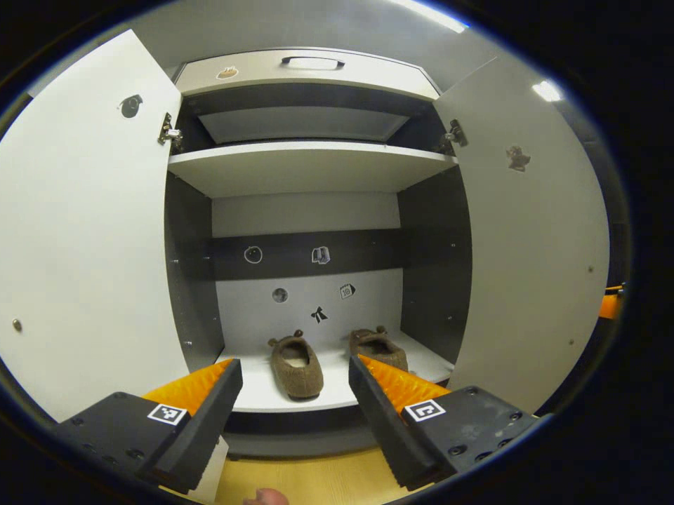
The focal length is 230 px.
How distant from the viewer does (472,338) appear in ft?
1.037

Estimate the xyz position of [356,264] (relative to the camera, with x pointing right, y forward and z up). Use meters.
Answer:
(0.050, 0.576, -0.036)

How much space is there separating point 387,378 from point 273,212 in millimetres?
490

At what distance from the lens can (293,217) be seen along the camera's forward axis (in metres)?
0.533

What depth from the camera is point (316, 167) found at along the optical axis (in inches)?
14.98

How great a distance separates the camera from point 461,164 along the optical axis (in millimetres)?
336

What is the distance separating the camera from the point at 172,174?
10.83 inches

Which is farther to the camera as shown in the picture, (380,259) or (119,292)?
(380,259)

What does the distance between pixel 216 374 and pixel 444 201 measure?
0.476 metres

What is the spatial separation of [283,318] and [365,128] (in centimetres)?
60.1

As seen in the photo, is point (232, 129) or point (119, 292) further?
point (232, 129)

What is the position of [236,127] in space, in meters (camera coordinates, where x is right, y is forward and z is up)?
(-0.224, 0.421, 0.349)

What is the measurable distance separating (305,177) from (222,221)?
238mm

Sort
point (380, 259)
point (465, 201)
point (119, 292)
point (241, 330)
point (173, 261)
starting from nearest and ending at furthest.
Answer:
1. point (119, 292)
2. point (173, 261)
3. point (465, 201)
4. point (241, 330)
5. point (380, 259)

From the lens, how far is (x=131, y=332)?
13.8cm

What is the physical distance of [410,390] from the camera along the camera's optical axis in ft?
0.301

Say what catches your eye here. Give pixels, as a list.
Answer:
- handle (312, 62)

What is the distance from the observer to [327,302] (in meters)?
0.554
